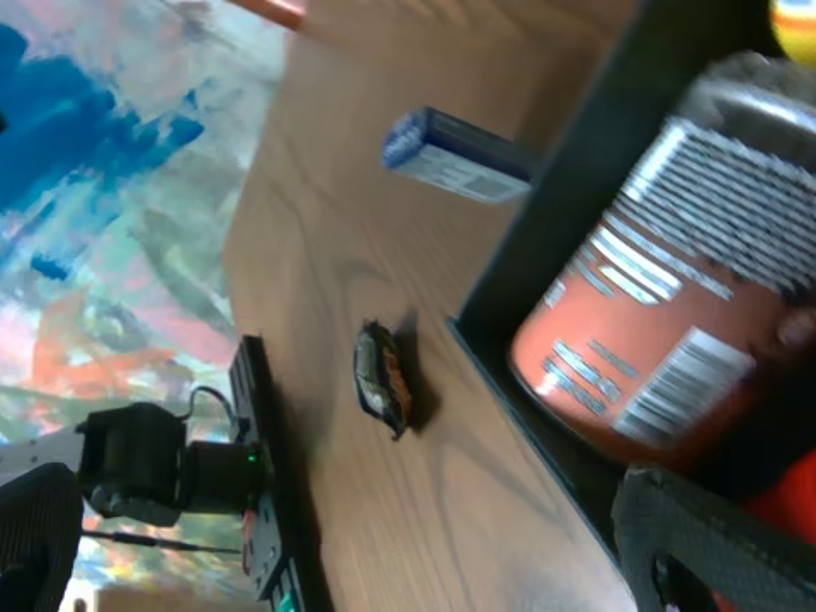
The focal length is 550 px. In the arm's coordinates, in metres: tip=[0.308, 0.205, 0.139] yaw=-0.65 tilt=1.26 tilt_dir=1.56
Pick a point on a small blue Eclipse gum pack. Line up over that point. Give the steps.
Small blue Eclipse gum pack: at (442, 152)
Spot straight below the gripper: (806, 532)
Gap right in the picture: about -0.076 m
Gap up in the picture: about 0.172 m
Picture right, in the arm's axes = (cos(yaw), sin(yaw)) = (cos(-0.65), sin(-0.65)) = (0.796, -0.605)
Picture up, in the arm's axes = (-sin(yaw), cos(yaw)) = (0.605, 0.796)
Move = gap right * picture right + gap up * picture up = -0.076 * (0.796, -0.605) + 0.172 * (0.605, 0.796) = (0.044, 0.183) m
Target = tip + move = (0.308, 0.205) + (0.044, 0.183) = (0.352, 0.388) m
Length of the move = sqrt(0.044^2 + 0.183^2) = 0.188 m
Lined up before moving (within 0.02 m)? 0.188 >= 0.02, so no
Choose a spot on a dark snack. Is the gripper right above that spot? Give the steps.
Dark snack: at (378, 374)
Spot straight below the gripper: (806, 532)
Gap right in the picture: about -0.198 m
Gap up in the picture: about 0.101 m
Picture right, in the arm's axes = (cos(yaw), sin(yaw)) = (cos(-0.65), sin(-0.65)) = (0.796, -0.605)
Picture up, in the arm's axes = (-sin(yaw), cos(yaw)) = (0.605, 0.796)
Move = gap right * picture right + gap up * picture up = -0.198 * (0.796, -0.605) + 0.101 * (0.605, 0.796) = (-0.097, 0.200) m
Target = tip + move = (0.308, 0.205) + (-0.097, 0.200) = (0.211, 0.405) m
Length of the move = sqrt((-0.097)^2 + 0.200^2) = 0.222 m
Lined up (within 0.02 m)? 0.222 >= 0.02, so no
